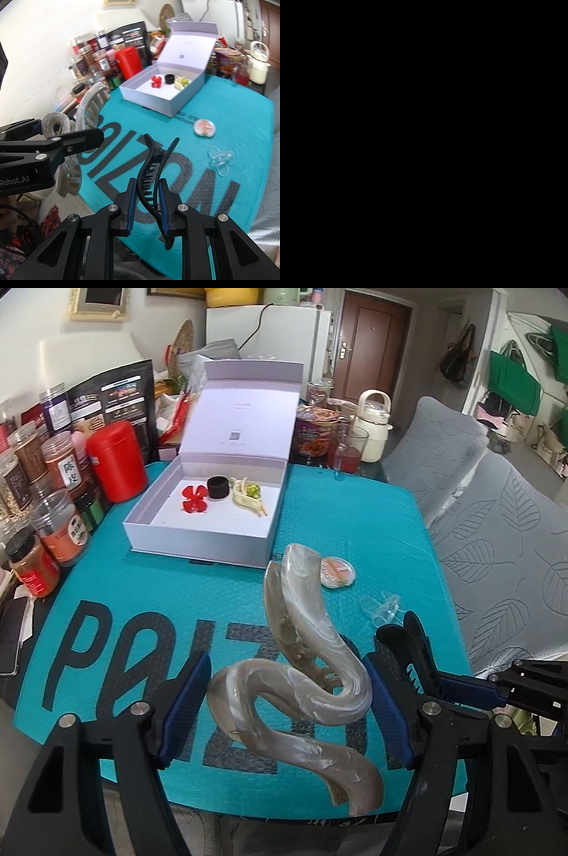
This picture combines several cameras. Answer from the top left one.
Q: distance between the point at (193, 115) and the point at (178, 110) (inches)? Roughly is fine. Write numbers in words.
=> Two inches.
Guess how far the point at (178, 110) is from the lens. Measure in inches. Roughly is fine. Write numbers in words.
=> Fifteen inches.
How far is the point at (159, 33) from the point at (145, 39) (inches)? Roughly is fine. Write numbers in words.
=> Ten inches.
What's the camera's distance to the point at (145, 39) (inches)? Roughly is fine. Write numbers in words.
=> Twenty inches.
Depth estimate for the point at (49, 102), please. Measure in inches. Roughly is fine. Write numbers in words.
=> Twenty-one inches.
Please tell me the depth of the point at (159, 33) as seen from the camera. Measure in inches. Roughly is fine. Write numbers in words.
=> Twenty-five inches.
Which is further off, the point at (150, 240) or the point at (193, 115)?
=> The point at (193, 115).
